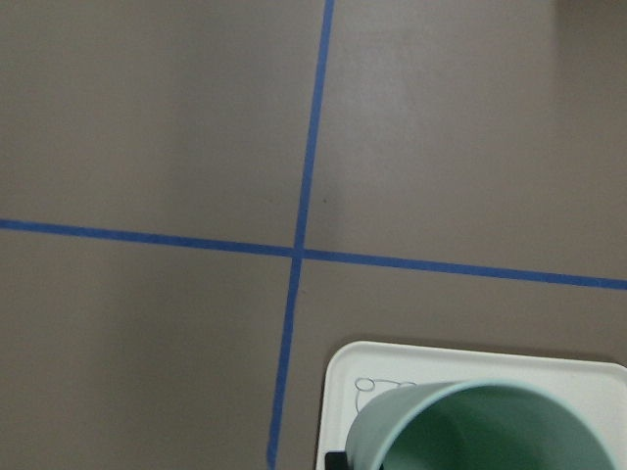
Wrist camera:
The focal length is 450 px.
Q: Is the spot at pixel (457, 178) at less than 910 millimeters from the camera? Format: JSON
A: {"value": true}
Q: From the camera's point of view, is the spot at pixel (377, 325) more than 200 millimeters away? Format: JSON
A: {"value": true}
Q: Quick one: depth of the spot at pixel (292, 185) in mm? Format: JSON
A: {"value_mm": 462}
Q: Quick one: depth of the spot at pixel (508, 295) in mm? Format: JSON
A: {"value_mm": 454}
